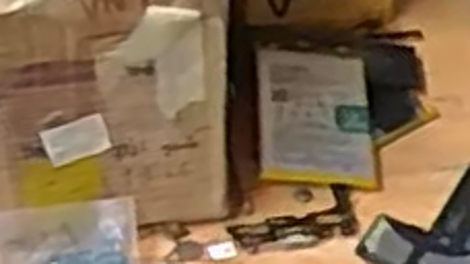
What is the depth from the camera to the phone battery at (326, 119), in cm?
71.4
